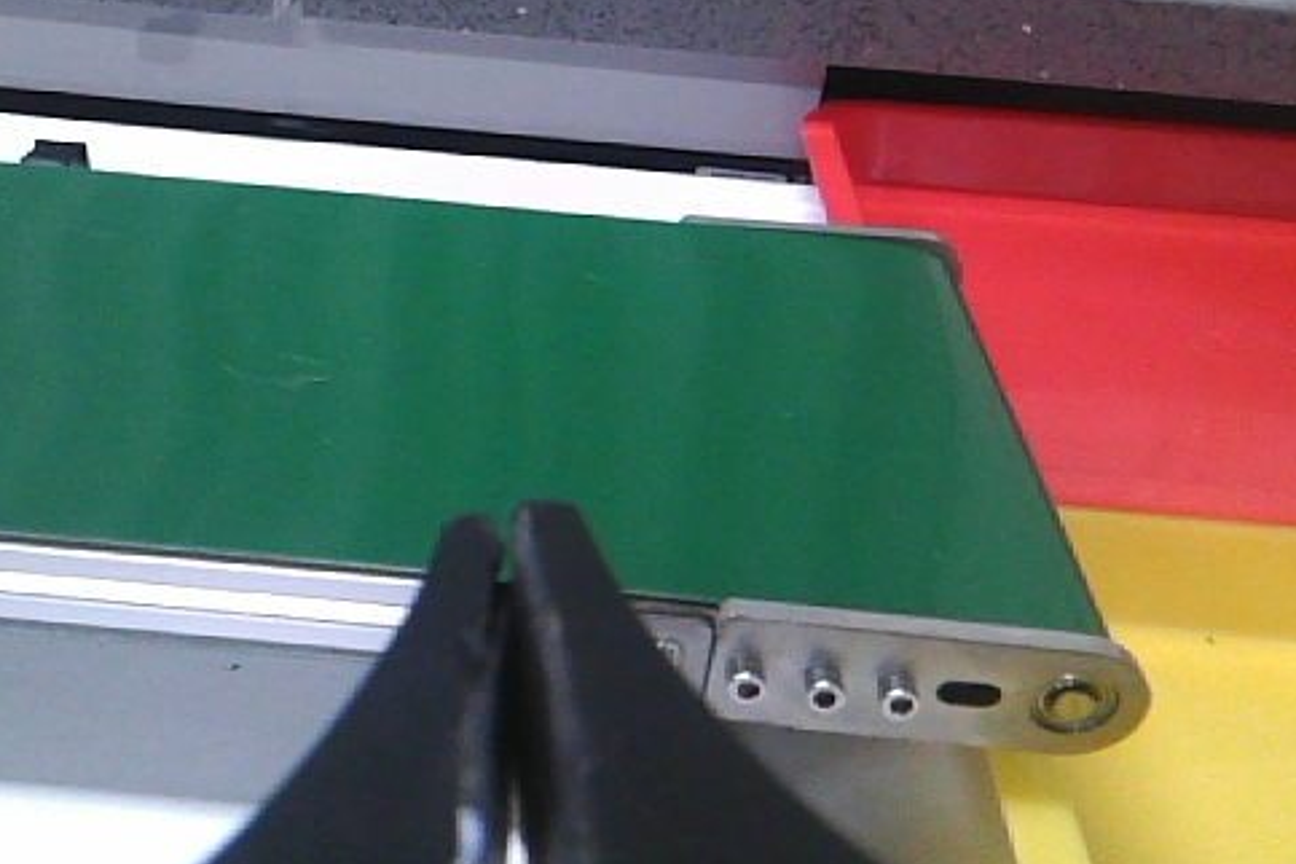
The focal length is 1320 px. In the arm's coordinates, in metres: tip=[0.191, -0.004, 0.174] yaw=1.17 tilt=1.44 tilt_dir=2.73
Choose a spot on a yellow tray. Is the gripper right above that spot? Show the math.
Yellow tray: at (1224, 814)
Going straight down, the gripper lands: below the image
Offset right in the image ~ 0.165 m
Offset up in the image ~ 0.116 m
Image right, in the arm's axes = (cos(yaw), sin(yaw)) = (cos(1.17), sin(1.17)) = (0.390, 0.921)
Image up, in the arm's axes = (-sin(yaw), cos(yaw)) = (-0.921, 0.390)
Move = offset right * image right + offset up * image up = 0.165 * (0.390, 0.921) + 0.116 * (-0.921, 0.390) = (-0.042, 0.197) m
Target = tip + move = (0.191, -0.004) + (-0.042, 0.197) = (0.149, 0.193) m
Distance to move = sqrt((-0.042)**2 + 0.197**2) = 0.201 m
Lined up (within 0.02 m)? 0.201 >= 0.02, so no
